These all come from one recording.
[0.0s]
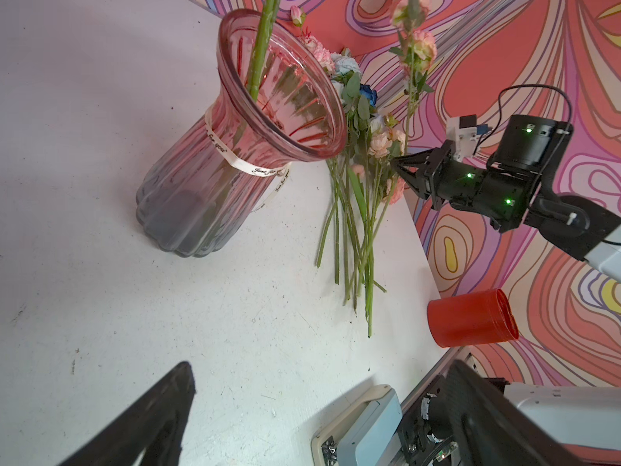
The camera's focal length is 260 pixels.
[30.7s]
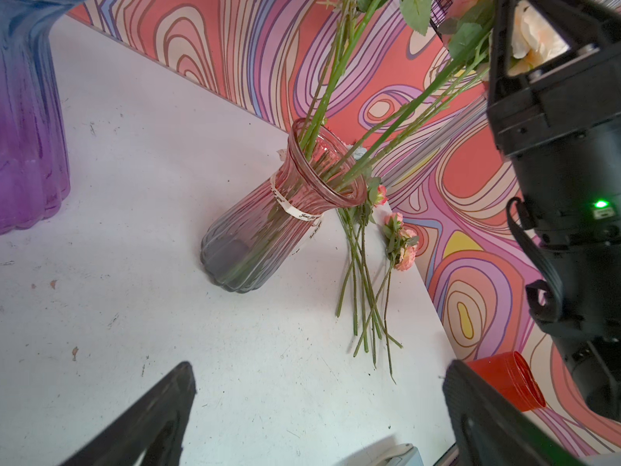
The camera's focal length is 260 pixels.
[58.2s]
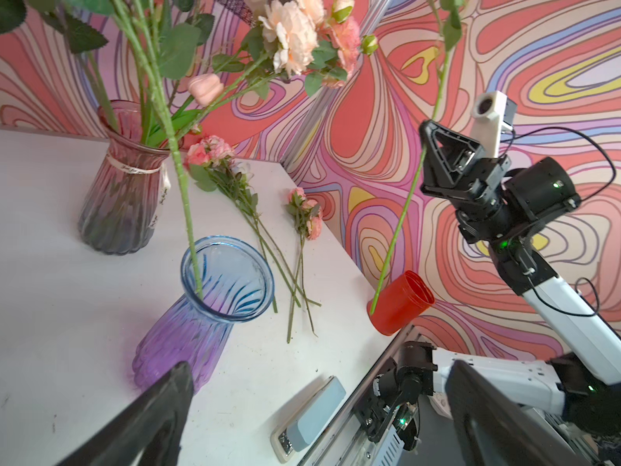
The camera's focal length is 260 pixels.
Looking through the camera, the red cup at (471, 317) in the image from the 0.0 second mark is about 54.7 cm away.
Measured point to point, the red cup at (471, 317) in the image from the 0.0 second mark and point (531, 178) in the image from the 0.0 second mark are 33.2 cm apart.
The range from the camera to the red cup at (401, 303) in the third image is 66.7 cm.
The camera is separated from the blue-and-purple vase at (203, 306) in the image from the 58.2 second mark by 23.8 cm.
